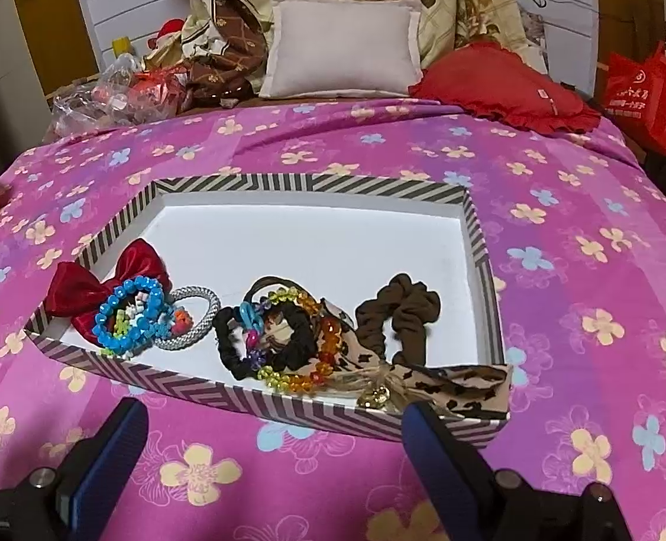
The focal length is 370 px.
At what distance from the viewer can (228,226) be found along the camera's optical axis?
0.335 meters

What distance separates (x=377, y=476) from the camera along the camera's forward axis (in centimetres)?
16.4

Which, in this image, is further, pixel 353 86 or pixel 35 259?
pixel 353 86

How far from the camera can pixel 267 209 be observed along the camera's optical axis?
35.1cm

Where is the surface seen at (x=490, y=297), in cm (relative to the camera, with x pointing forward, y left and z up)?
(21.5, -10.1, -1.5)

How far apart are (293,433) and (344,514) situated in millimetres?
54

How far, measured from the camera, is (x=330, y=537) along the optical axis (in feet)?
0.457

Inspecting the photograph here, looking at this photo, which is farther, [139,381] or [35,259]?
[35,259]

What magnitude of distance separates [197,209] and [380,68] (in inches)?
25.58

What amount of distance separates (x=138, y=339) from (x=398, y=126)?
1.581 feet

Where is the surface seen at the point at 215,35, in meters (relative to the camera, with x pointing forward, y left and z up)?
(0.814, 0.291, 0.666)

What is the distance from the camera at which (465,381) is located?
158 millimetres

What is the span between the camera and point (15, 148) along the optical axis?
1174 mm

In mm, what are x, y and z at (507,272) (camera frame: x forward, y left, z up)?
(276, -146, 1)

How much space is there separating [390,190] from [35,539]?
1.093 ft

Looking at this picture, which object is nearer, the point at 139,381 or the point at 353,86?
the point at 139,381

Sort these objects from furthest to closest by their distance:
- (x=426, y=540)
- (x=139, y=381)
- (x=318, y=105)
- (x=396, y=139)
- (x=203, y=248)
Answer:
1. (x=318, y=105)
2. (x=396, y=139)
3. (x=203, y=248)
4. (x=139, y=381)
5. (x=426, y=540)

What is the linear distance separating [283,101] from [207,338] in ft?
2.450

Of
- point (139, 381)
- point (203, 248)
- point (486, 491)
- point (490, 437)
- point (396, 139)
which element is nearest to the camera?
point (486, 491)

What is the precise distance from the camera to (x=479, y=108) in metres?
0.591

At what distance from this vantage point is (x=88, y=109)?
0.762 metres

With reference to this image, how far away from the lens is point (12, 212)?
454 millimetres

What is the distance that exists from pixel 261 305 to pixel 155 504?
139 millimetres
